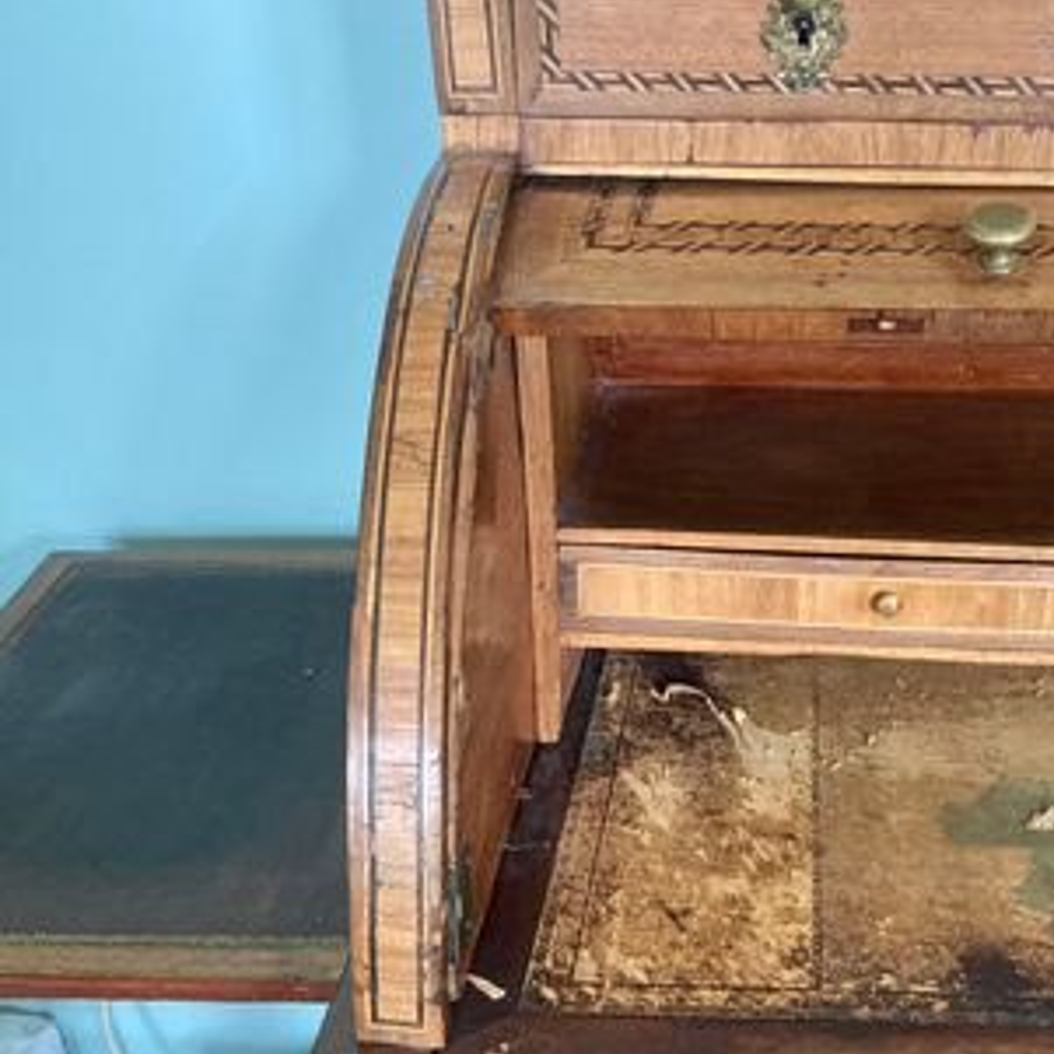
What's the depth of the wooden drawer at pixel x=880, y=604 in this frame?
Answer: 135 centimetres.
Give me the direct distance from the curved wooden slat at pixel x=435, y=618 to the wooden drawer at pixel x=880, y=604.
Answer: 30 centimetres.
Work out how far the curved wooden slat at pixel x=435, y=618 is from the camera's viewpoint.
Answer: 118 centimetres.
